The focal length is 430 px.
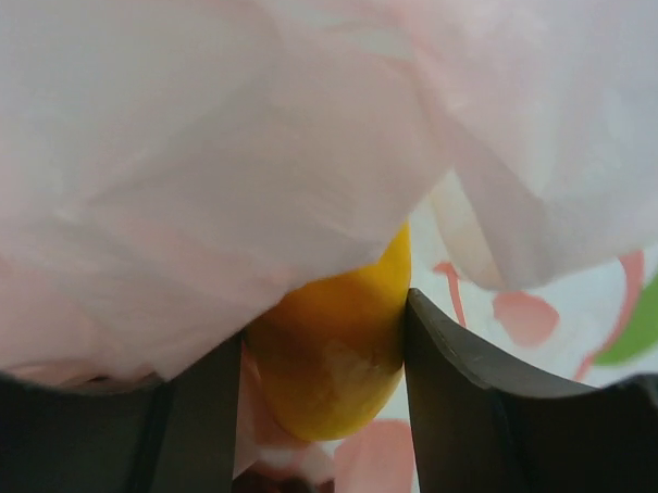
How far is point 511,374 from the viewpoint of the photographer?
7.5cm

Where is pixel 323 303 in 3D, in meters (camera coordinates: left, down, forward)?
(0.001, 0.015, 0.113)

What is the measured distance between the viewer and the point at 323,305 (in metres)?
0.11

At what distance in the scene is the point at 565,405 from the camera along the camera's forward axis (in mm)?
44

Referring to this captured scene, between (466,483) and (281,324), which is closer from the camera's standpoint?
(466,483)

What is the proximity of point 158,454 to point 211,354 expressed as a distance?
1.15 inches

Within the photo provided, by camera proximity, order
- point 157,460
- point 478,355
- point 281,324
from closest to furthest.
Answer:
point 157,460
point 478,355
point 281,324

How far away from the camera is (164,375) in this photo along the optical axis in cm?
7.5

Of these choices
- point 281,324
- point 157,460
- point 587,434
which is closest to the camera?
point 587,434

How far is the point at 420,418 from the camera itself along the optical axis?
113 mm

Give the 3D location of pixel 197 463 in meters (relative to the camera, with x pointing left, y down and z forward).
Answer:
(0.026, 0.044, 0.085)

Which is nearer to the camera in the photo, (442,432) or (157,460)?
(157,460)

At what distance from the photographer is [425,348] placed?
0.349ft

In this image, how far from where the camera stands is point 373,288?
0.384 ft

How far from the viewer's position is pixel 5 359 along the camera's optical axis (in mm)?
97

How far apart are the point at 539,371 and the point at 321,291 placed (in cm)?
5.6

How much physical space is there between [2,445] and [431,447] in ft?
0.29

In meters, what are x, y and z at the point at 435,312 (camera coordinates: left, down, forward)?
(-0.029, 0.018, 0.116)

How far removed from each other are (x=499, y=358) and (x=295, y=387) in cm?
6.0

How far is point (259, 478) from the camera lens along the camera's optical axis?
0.14m

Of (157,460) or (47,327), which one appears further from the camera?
(47,327)
